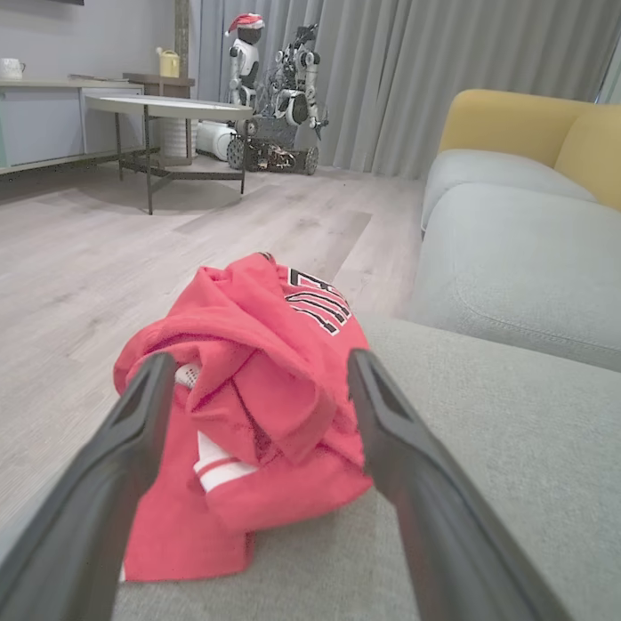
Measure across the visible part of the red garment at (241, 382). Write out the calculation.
Actual span ≈ 17.3 cm
Edge pixels: (235, 262), (251, 556)
Span in pixels = √((251 - 235)² + (556 - 262)²) = 294 px
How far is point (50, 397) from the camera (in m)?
0.882
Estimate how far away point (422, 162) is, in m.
3.447
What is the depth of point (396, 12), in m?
3.091
